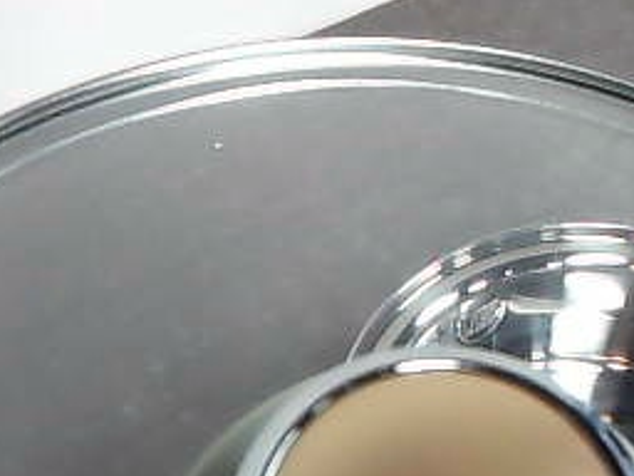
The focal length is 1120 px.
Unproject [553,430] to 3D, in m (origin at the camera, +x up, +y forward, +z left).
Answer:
(-0.019, 0.108, -0.023)

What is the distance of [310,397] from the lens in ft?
0.37

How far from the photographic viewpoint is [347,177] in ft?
2.45

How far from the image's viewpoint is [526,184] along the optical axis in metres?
0.58

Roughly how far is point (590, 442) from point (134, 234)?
63.9cm

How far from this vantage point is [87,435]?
641 mm

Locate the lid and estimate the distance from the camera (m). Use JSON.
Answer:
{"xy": [127, 264], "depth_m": 0.716}

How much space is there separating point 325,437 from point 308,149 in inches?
26.05

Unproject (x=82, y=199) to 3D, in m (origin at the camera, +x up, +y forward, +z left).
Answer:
(0.024, 0.753, 0.150)

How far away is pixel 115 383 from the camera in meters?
0.66

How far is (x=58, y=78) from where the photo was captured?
769 millimetres

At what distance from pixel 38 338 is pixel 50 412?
0.173 ft

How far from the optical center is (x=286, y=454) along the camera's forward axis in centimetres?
10.9

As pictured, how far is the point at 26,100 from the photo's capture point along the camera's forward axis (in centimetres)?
76.6
